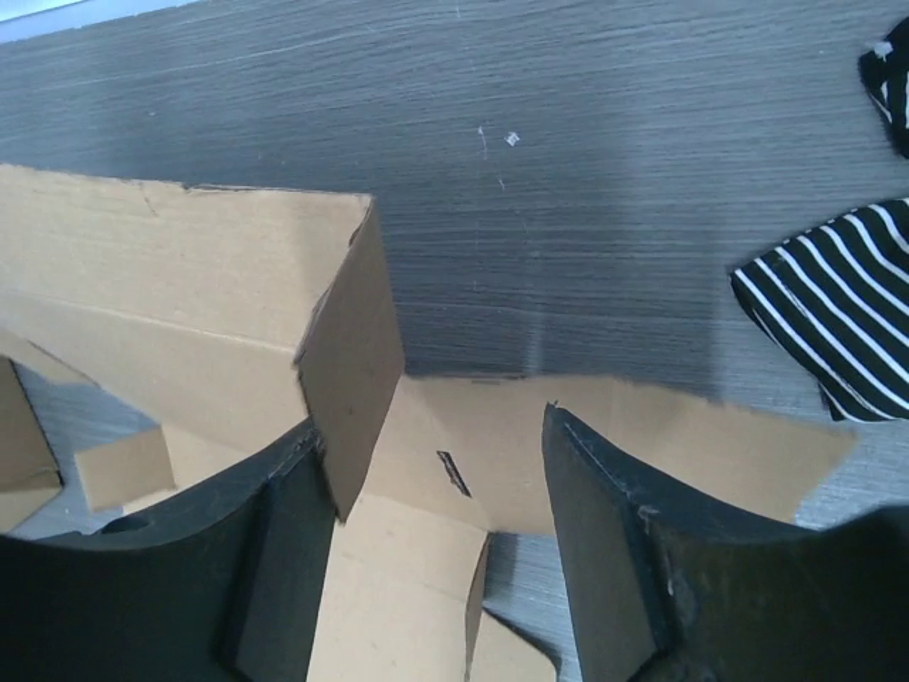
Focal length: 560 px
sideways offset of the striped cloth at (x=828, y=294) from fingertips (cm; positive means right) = 17.2
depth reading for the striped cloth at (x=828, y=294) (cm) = 24.5
